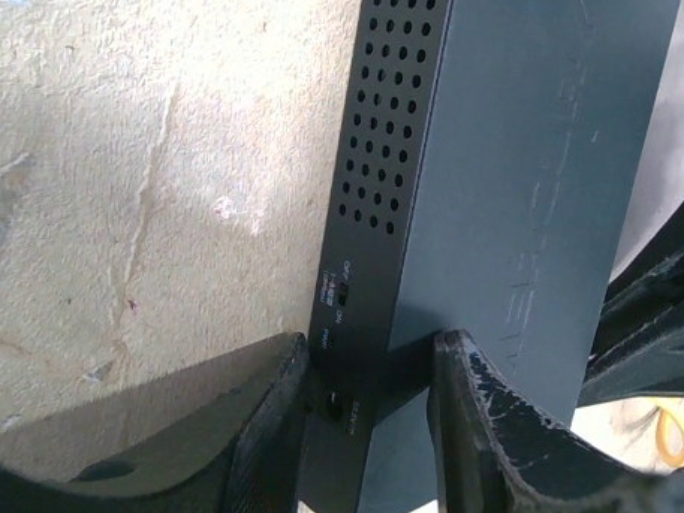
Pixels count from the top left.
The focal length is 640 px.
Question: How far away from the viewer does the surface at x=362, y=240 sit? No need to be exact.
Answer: 0.14 m

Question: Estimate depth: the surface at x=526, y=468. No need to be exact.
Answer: 0.07 m

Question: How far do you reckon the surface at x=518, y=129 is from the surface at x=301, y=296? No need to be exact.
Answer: 0.06 m

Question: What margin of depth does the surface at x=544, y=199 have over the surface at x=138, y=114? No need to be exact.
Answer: 0.05 m

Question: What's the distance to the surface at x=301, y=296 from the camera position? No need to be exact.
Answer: 0.15 m

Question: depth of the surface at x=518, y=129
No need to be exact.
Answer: 0.14 m

